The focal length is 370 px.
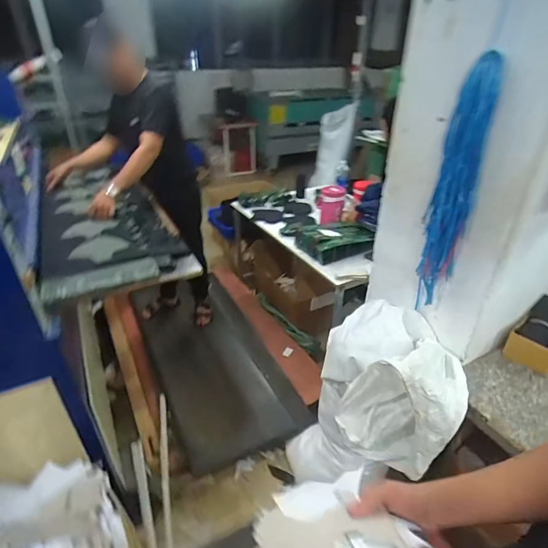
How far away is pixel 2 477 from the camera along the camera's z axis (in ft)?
3.58

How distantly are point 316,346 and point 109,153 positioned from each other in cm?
178.9

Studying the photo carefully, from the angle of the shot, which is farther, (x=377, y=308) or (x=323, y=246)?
(x=323, y=246)

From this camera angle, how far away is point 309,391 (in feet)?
6.76

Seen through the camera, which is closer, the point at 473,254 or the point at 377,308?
the point at 473,254

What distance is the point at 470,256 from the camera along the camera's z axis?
3.843 feet

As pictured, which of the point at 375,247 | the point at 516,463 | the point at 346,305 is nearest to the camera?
the point at 516,463

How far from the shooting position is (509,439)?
3.476 ft

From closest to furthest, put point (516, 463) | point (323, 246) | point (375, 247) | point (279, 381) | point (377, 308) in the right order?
point (516, 463)
point (377, 308)
point (375, 247)
point (323, 246)
point (279, 381)

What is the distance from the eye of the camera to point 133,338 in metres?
2.48

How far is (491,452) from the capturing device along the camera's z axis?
4.451 ft

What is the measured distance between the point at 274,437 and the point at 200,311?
40.75 inches

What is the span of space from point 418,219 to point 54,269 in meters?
1.32

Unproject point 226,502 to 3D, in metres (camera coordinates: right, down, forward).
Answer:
(-0.212, 1.017, 1.631)

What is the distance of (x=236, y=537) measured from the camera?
562 millimetres

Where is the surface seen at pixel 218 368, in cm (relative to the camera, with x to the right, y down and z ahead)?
(-34.5, 58.9, 227.5)

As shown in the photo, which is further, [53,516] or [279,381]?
[279,381]

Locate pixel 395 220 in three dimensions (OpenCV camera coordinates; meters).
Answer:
(0.449, -0.196, 1.352)

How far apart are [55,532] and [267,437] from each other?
912 millimetres

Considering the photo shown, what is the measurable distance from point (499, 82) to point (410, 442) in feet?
3.41

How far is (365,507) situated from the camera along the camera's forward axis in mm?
473

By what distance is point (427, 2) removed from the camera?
829 millimetres

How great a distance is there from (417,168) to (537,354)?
0.77 meters
